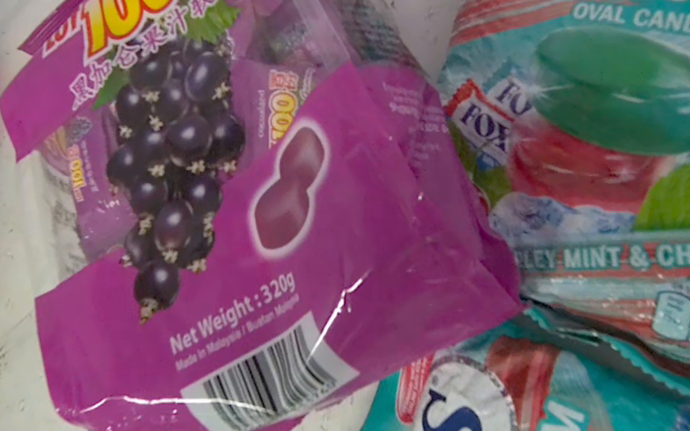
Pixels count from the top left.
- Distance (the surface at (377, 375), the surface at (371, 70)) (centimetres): 7.9
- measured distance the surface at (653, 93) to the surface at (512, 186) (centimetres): 4.7
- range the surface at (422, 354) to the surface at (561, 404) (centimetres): 4.0
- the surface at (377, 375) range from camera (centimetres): 16.8
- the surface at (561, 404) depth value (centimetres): 16.7
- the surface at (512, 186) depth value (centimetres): 18.6
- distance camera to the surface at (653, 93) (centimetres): 15.9
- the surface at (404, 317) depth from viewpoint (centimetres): 15.5
